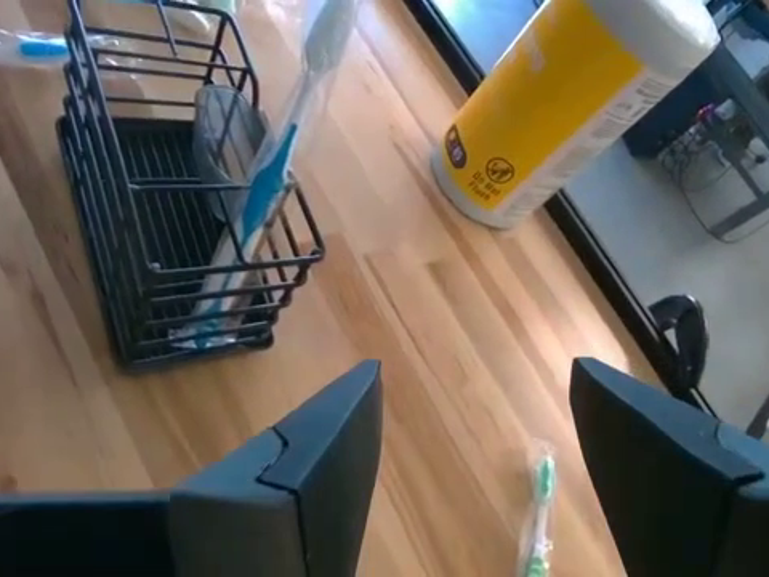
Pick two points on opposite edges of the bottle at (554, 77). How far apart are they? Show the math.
True size: about 10.0 cm
Endpoints: (519, 37), (612, 141)
Apparent size = sqrt((612 - 519)^2 + (141 - 37)^2) = 140 px
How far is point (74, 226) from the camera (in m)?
0.269
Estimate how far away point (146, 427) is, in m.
0.242
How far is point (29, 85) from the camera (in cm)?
29.3
